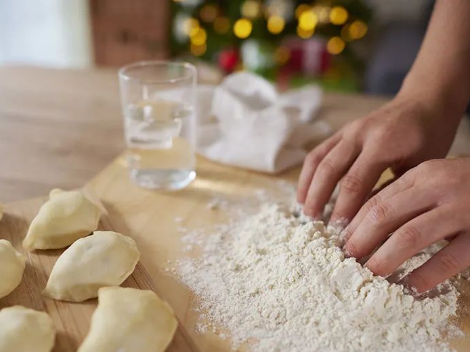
| closer: the crumpled napkin at [257, 123] or the flour pile | flour pile |
| the glass of water at [160, 122] distance from lens (centimeters) | 62 |
| pixel [344, 351] depth from viewpoint (centimeters) | 44 |
| depth at pixel [108, 122] (centimeters) | 77 |
| extra camera distance pixel [72, 145] compared to pixel [210, 200] (centimeters) | 11 |
